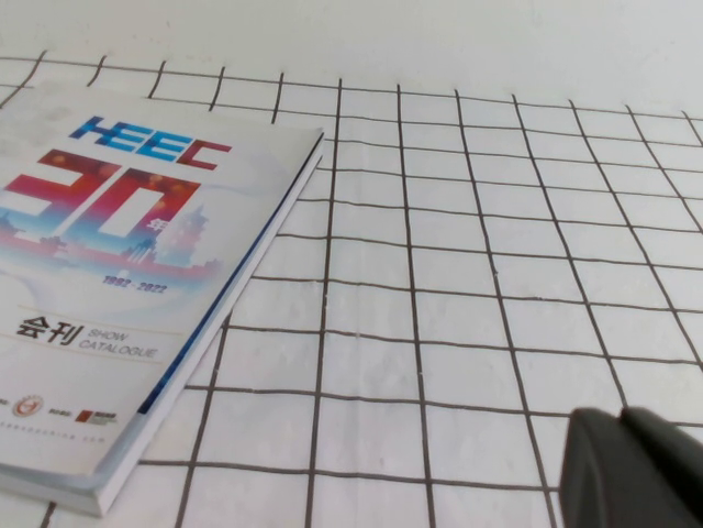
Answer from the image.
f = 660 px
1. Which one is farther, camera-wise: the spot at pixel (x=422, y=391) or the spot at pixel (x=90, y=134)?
the spot at pixel (x=90, y=134)
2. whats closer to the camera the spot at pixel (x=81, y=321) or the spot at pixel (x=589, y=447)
the spot at pixel (x=589, y=447)
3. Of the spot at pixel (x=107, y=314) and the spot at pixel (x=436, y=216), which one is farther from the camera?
the spot at pixel (x=436, y=216)
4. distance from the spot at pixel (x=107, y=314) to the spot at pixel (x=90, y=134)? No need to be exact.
about 171 mm
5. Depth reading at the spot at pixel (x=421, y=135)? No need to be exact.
about 486 mm
